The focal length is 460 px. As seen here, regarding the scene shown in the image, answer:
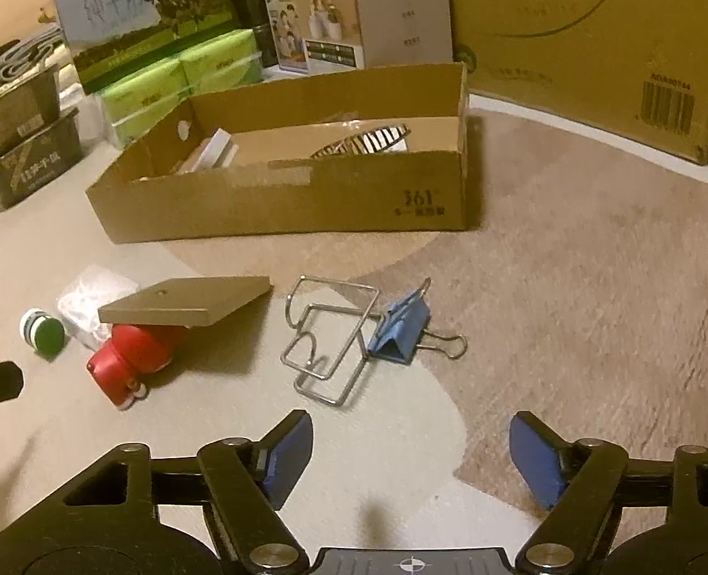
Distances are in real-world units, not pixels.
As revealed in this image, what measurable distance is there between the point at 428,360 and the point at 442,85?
32.2 centimetres

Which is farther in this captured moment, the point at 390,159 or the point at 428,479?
the point at 390,159

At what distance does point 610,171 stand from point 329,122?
30.5 cm

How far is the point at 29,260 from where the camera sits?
17.38 inches

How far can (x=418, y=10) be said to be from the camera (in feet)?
1.479

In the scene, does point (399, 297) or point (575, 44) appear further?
point (575, 44)

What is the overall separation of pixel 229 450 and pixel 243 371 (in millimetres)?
187

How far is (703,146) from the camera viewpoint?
1.101 ft

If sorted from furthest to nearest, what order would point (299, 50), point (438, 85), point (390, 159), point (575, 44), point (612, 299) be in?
point (299, 50)
point (438, 85)
point (575, 44)
point (390, 159)
point (612, 299)

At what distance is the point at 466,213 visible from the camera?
323 mm

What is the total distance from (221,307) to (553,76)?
1.325ft

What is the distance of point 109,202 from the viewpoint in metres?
0.374

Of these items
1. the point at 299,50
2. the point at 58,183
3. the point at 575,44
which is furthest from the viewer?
the point at 299,50

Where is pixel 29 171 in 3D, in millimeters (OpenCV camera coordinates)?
(-507, -182, 584)

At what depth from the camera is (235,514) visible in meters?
0.068

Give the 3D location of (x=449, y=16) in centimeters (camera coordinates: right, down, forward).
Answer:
(10.4, -32.4, 48.4)

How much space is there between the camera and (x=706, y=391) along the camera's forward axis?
0.636ft

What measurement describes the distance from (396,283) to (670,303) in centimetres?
17.8

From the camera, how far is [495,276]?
29.2 cm

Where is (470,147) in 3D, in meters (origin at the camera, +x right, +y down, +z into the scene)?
(0.108, -0.134, 0.423)

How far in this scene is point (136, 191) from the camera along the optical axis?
360mm

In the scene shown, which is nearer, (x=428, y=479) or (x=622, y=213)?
(x=428, y=479)

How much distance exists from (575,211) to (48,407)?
41.7cm
